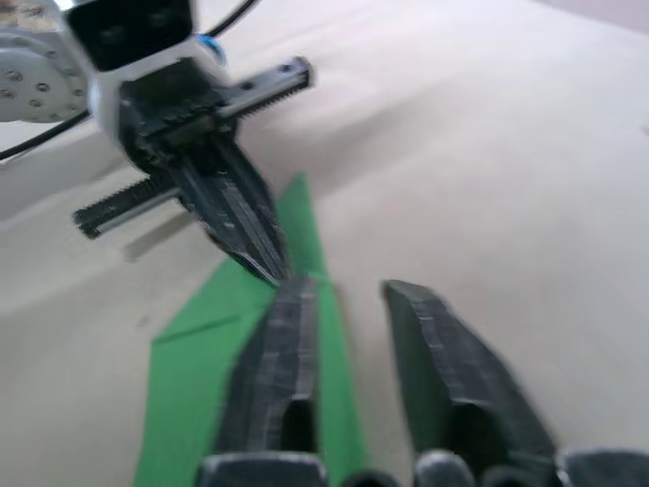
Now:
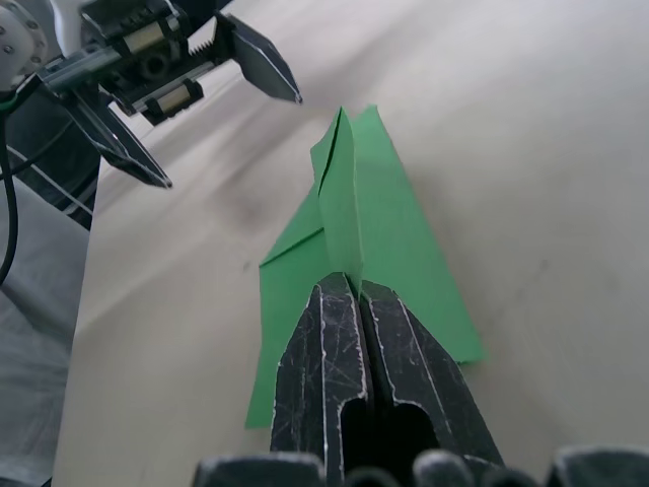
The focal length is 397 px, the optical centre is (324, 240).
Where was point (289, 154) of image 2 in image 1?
hidden
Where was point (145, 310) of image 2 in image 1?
[9, 348]
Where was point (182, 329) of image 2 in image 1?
[55, 385]
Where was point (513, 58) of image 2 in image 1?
[448, 154]
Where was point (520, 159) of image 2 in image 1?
[442, 273]
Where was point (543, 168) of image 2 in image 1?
[460, 290]
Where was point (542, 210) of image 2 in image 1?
hidden
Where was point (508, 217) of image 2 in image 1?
hidden
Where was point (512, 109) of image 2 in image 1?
[441, 212]
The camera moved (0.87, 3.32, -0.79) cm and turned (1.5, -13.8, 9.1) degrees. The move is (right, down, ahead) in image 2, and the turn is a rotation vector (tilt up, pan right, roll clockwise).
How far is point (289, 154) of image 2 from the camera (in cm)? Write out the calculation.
In image 1: hidden, so can't triangulate
Estimated depth ≈ 22.3 cm
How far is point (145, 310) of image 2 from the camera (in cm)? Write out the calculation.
In image 1: (9, 348)
Lens distortion: too large to triangulate
Estimated depth ≈ 20.1 cm
